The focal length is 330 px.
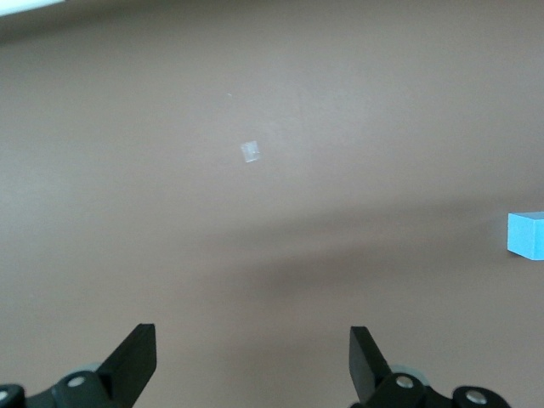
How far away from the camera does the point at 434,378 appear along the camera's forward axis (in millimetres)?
559

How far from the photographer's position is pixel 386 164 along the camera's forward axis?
505mm

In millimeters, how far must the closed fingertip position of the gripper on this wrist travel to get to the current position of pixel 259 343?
446

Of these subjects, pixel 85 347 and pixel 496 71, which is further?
pixel 85 347

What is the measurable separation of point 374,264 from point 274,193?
19.9 centimetres

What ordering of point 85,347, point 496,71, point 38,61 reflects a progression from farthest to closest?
1. point 85,347
2. point 38,61
3. point 496,71

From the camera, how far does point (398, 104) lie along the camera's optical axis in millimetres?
489

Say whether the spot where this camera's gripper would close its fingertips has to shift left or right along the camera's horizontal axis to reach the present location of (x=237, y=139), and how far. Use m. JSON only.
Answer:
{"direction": "left", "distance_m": 0.048}

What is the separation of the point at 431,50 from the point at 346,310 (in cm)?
42.1

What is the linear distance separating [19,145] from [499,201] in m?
0.777

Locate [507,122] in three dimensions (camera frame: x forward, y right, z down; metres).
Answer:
(0.481, 0.343, -0.125)

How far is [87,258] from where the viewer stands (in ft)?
1.874

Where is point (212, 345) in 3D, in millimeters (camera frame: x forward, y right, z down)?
(581, -109, 244)

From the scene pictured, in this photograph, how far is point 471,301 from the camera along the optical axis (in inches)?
20.98

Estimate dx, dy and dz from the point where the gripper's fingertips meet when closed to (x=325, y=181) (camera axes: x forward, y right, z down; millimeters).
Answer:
(353, 91, -103)

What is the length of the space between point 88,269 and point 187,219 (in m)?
0.204

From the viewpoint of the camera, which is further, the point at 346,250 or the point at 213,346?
the point at 213,346

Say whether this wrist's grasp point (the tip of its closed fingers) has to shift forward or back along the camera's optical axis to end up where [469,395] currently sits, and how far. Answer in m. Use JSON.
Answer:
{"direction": "back", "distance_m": 0.069}

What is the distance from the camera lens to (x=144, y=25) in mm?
496

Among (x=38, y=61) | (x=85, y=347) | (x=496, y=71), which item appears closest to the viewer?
(x=496, y=71)

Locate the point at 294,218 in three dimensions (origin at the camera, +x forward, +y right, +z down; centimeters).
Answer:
(53.1, 3.2, 1.7)

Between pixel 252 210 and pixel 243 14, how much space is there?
0.295 meters

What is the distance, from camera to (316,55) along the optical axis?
0.485 m

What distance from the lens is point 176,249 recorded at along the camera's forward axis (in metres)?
0.556

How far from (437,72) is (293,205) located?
0.944ft

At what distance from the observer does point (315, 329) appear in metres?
0.561
